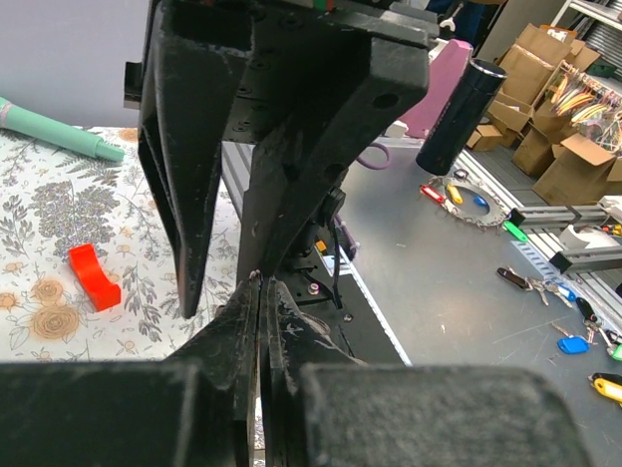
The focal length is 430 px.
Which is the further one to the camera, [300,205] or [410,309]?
[410,309]

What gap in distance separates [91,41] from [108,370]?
70.8 cm

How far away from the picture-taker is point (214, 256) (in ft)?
1.754

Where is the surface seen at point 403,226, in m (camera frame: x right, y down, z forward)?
(0.146, -0.012, 0.707)

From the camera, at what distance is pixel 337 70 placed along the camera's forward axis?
0.406 ft

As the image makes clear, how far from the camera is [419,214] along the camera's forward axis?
74.8 cm

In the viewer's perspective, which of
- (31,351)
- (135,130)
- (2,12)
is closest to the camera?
(31,351)

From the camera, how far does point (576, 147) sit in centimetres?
264.0

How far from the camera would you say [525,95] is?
11.128 ft

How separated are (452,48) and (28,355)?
892mm

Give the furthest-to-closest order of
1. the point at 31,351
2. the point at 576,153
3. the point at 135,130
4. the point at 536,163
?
the point at 536,163 > the point at 576,153 > the point at 135,130 > the point at 31,351

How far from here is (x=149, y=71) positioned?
0.132m

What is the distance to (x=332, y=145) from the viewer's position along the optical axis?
0.133m

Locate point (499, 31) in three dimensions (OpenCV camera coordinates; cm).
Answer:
(166.6, -179.4, 396.1)

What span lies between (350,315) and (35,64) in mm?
570

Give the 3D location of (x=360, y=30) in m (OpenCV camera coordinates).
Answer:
(0.012, -0.052, 0.110)

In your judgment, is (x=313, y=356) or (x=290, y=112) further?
(x=290, y=112)

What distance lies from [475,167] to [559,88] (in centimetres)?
280.6

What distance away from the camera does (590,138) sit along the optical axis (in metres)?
2.763

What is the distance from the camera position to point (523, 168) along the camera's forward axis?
3136 millimetres

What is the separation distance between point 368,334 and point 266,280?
1.312 ft

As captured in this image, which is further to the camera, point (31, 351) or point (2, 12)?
point (2, 12)

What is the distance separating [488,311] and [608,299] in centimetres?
25.8
